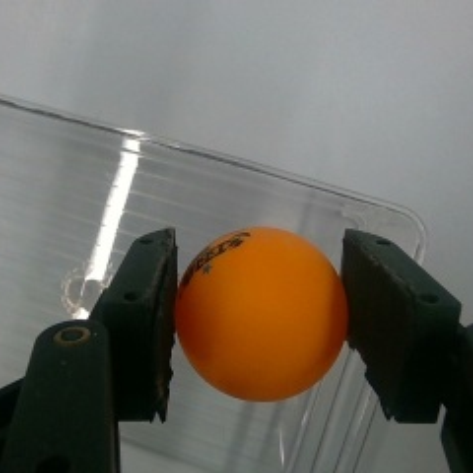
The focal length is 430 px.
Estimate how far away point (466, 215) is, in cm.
19.9
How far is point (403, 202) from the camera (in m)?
0.202
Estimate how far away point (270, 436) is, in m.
0.220
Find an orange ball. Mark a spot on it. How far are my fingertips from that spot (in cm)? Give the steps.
Where the fingertips would meet: pixel (259, 264), depth ≈ 11.4 cm
Orange ball: pixel (259, 314), depth ≈ 7.3 cm
Forward = object depth - fingertip depth = 7.3 - 11.4 = -4.1 cm
Right of the fingertips ≈ -0.3 cm
Down from the fingertips ≈ 0.6 cm
Total distance = sqrt(forward^2 + right^2 + down^2) = sqrt((-4.1)^2 + (-0.3)^2 + 0.6^2) = 4.2 cm
